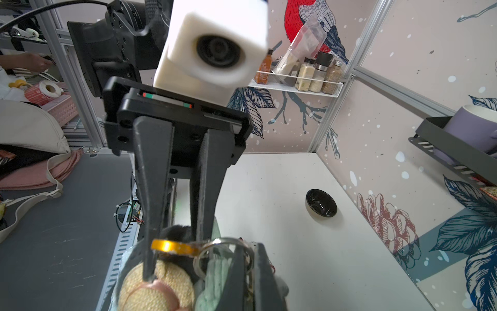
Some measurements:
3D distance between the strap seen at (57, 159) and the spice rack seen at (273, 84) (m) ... 0.767
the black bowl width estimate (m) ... 0.080
